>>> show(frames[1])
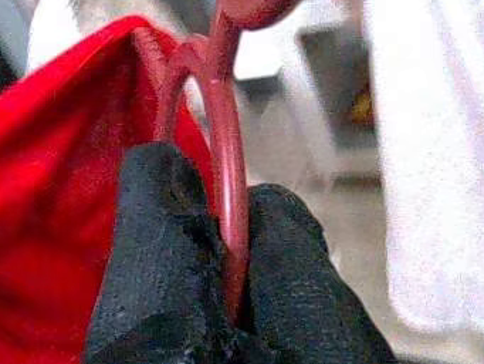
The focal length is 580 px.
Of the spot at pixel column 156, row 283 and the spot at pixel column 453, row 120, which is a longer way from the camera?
It's the spot at pixel column 453, row 120.

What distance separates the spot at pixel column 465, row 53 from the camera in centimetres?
Roughly 47.3cm.

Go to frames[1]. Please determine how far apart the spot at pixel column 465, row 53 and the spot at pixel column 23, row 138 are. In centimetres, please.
Straight line: 39.2cm.

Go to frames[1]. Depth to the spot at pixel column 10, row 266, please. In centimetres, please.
Close to 18.6cm.

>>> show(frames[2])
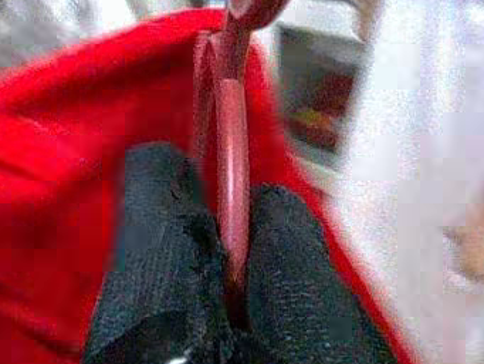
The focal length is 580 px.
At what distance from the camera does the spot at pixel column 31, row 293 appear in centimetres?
Around 15.8cm.

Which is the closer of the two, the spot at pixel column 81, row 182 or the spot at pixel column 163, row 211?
It looks like the spot at pixel column 163, row 211 is nearer.

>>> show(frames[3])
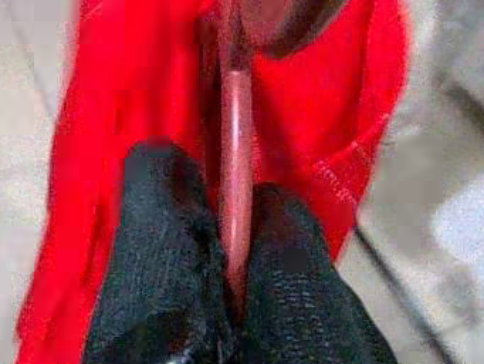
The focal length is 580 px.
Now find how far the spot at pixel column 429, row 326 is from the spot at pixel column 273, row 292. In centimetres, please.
Approximately 96.0cm.

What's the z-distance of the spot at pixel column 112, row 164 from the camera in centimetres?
11.1cm or so.

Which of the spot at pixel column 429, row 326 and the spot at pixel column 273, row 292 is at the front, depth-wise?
Looks like the spot at pixel column 273, row 292.

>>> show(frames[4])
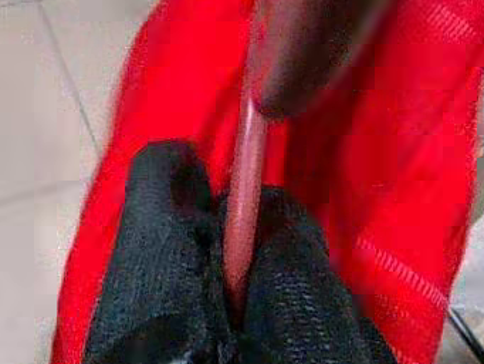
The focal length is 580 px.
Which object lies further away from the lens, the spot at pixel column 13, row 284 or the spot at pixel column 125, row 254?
The spot at pixel column 13, row 284.

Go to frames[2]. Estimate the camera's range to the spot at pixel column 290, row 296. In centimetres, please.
6.6cm from the camera.

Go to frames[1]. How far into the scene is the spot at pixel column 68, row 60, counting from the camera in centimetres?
About 18.9cm from the camera.

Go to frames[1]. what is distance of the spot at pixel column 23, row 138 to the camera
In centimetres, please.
About 18.6cm.

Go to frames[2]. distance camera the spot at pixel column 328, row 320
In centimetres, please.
6.5cm or so.

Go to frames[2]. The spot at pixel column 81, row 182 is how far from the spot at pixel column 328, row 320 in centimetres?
About 10.5cm apart.

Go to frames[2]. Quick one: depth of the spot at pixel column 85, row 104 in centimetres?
Its depth is about 15.6cm.

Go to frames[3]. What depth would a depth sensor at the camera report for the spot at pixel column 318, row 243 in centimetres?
About 7.6cm.

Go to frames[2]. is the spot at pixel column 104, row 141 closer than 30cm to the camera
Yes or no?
yes

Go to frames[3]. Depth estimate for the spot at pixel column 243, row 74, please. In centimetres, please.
Depth: 8.7cm.

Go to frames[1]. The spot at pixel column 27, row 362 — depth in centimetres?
Its depth is about 19.1cm.

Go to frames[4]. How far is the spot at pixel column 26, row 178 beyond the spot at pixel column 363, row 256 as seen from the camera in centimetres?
Approximately 83.0cm.

